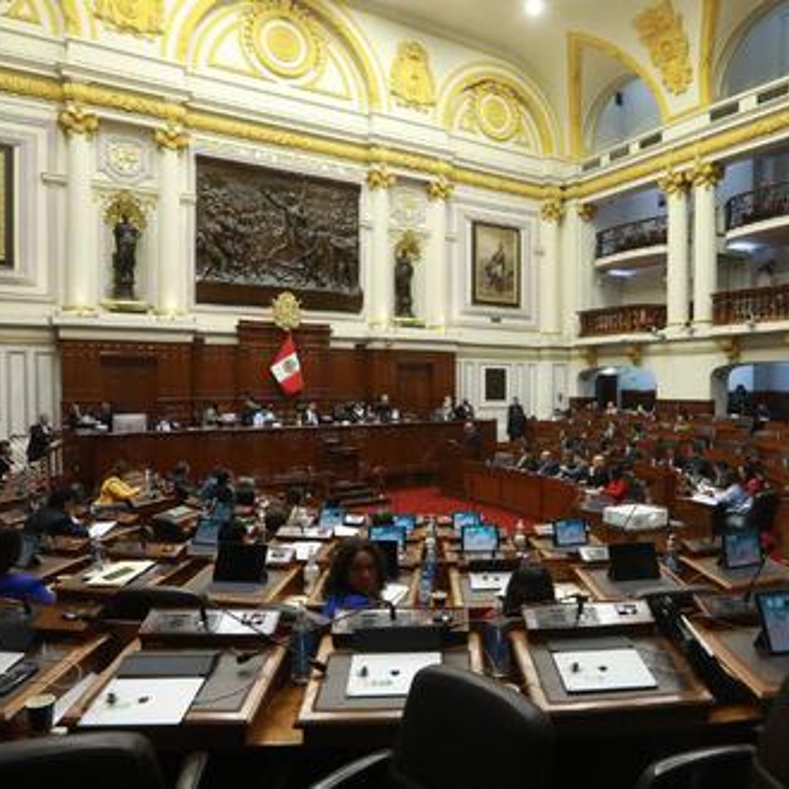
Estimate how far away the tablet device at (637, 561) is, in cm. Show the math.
Opposite edges: (607, 561), (659, 562)
Actual size ≈ 29.6 cm
Size in pixels = √((659 − 607)² + (562 − 561)²) = 52 px
Focal length ≈ 660 px
Depth = focal length × actual size / size in pixels = 660 × 29.6 / 52 = 375.7 cm
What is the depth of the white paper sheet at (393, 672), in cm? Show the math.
Opposite edges: (350, 664), (442, 662)
Actual size ≈ 34.1 cm
Size in pixels = √((442 − 350)² + (664 − 662)²) = 92 px
Depth = focal length × actual size / size in pixels = 660 × 34.1 / 92 = 244.6 cm
